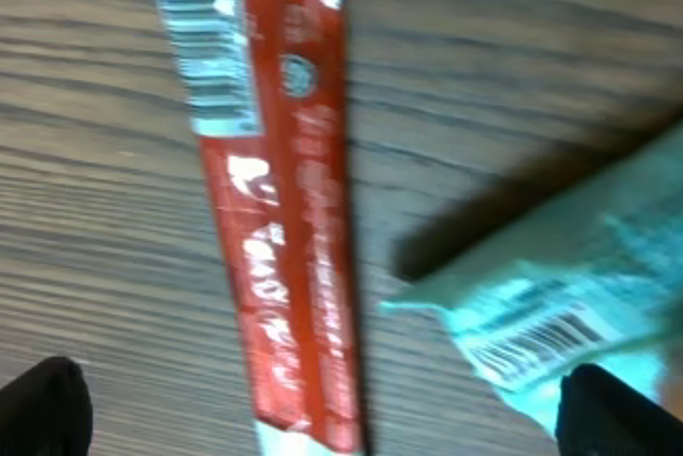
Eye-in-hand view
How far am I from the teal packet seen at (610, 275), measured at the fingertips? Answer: 2.2 in
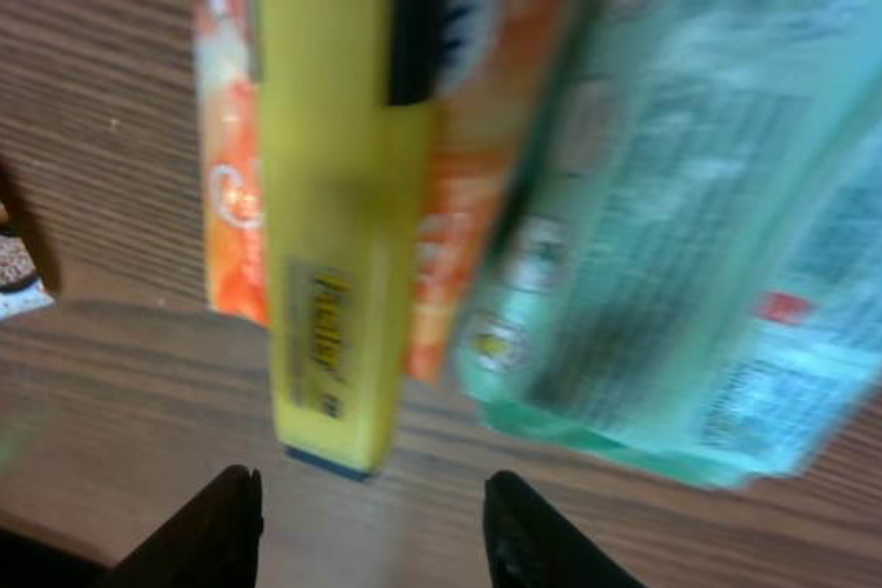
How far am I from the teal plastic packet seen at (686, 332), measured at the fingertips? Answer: 2.3 in
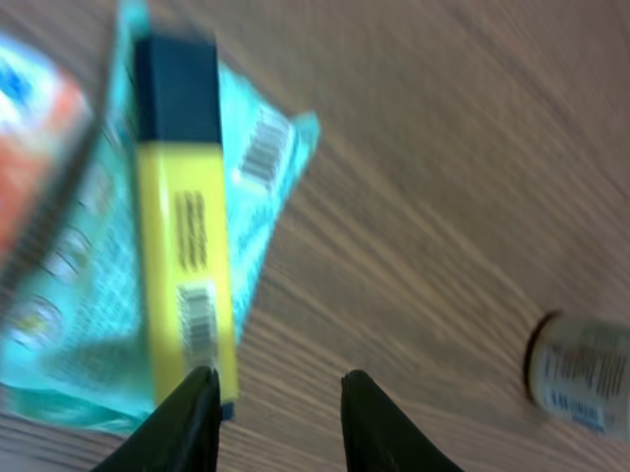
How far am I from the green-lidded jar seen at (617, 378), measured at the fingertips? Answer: 9.0 in
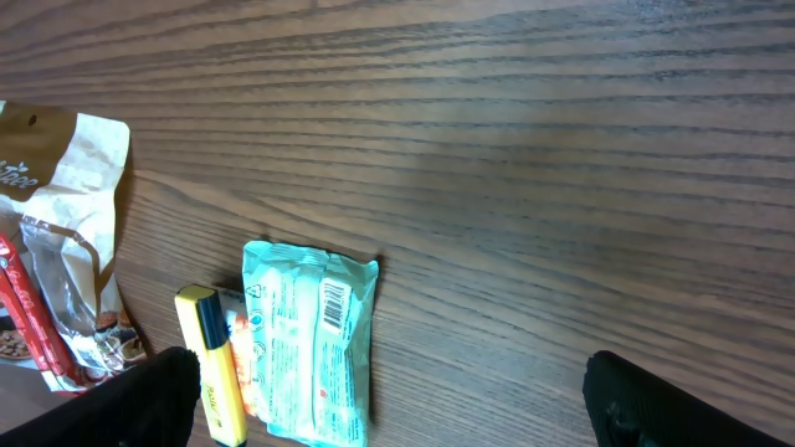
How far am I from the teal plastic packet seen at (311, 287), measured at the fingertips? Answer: 5.0 in
